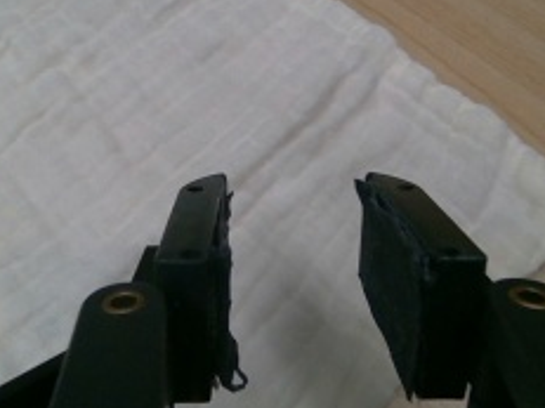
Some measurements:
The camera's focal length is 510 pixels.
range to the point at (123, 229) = 14.1 cm
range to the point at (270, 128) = 15.5 cm
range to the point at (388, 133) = 15.5 cm
